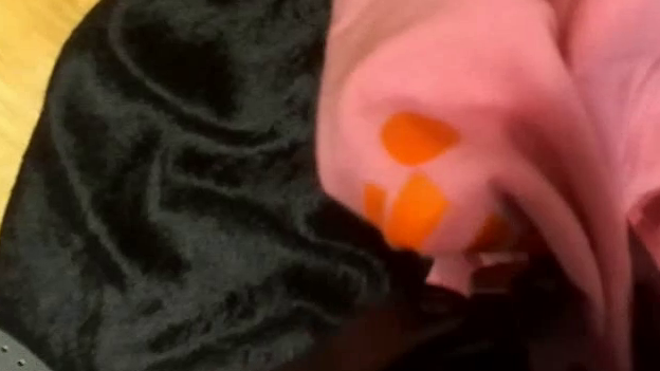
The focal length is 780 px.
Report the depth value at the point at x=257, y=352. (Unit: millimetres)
249 millimetres

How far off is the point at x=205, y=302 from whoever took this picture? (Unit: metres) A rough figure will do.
0.25 metres

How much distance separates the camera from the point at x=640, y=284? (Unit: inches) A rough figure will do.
5 inches

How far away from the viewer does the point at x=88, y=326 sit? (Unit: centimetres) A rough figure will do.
26 centimetres

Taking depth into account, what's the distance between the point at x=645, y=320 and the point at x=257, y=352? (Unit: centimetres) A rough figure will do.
15 centimetres

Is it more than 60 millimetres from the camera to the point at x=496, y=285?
Yes

